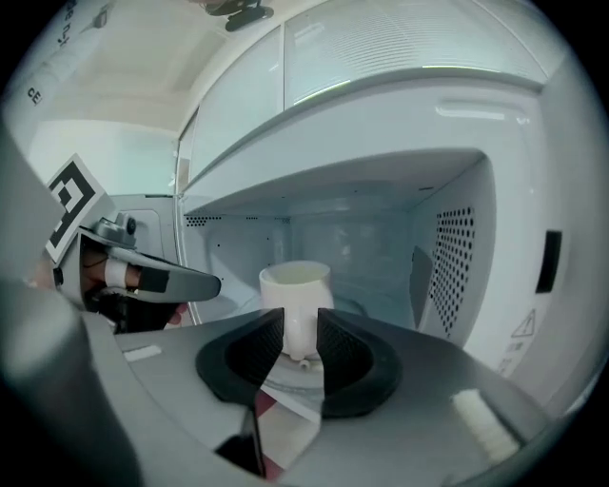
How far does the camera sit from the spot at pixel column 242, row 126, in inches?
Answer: 23.2 inches
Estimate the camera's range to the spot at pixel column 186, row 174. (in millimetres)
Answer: 1639 millimetres
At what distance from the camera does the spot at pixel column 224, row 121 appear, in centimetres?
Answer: 69.7 centimetres
